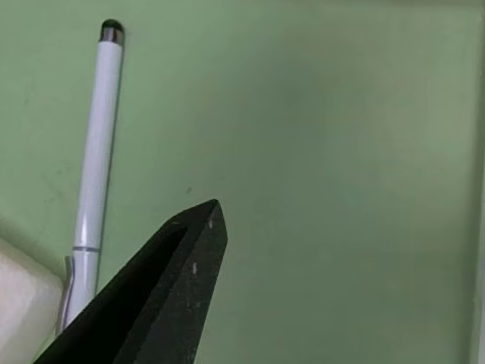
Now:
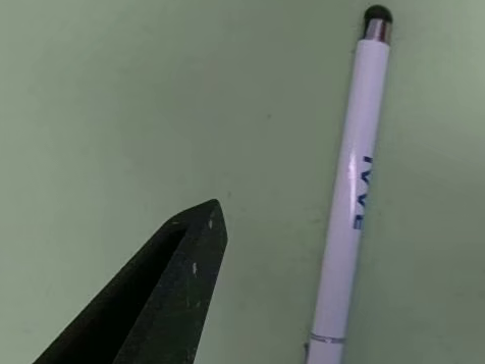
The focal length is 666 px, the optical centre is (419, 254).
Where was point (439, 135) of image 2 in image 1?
[150, 102]
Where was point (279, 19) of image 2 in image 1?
[34, 35]
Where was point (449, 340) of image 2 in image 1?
hidden
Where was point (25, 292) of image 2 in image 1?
out of view
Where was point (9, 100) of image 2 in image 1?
out of view
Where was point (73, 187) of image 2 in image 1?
out of view
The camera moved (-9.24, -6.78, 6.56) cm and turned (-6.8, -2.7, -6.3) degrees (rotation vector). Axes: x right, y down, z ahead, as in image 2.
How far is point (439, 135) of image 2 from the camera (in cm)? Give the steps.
Same point in image 1: (150, 102)
Lens distortion: small
Without the rotation = (150, 102) rotated by (6.8, 2.7, 6.3) degrees = (199, -8)
Parallax in x = 199 − 439 = -240 px
Pixels from centre = 199 − 419 = -220 px
Depth = (focal length × move right − pixels from centre × move ahead) / parallax = (666 × (-9.24) − (-220) × 6.56) / (-240) = (-6153.84 − (-1443.2)) / (-240) = -4710.64 / (-240) = 19.6 cm
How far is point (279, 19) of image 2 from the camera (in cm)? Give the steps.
Same point in image 1: (34, 35)
Lens distortion: small
Without the rotation = (34, 35) rotated by (6.8, 2.7, 6.3) degrees = (88, -91)
Parallax in x = 88 − 279 = -191 px
Pixels from centre = 88 − 419 = -331 px
Depth = (focal length × move right − pixels from centre × move ahead) / parallax = (666 × (-9.24) − (-331) × 6.56) / (-191) = (-6153.84 − (-2171.36)) / (-191) = -3982.48 / (-191) = 20.9 cm
